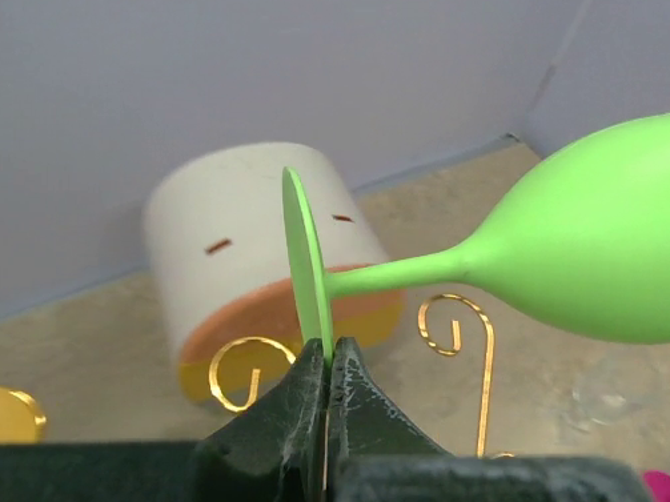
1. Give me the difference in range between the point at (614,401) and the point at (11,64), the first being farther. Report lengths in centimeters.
21.0 centimeters.
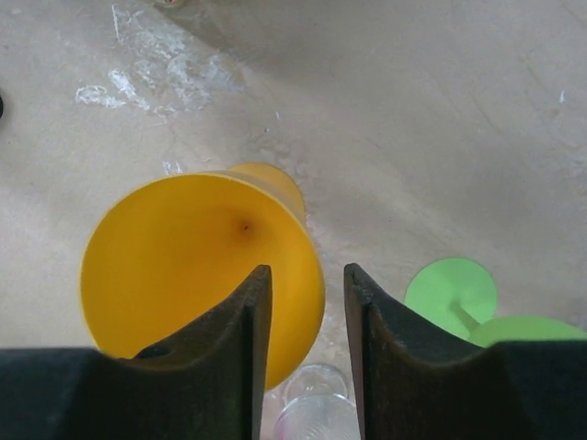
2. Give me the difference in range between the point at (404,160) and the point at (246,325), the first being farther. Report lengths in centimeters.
20.3 centimeters.
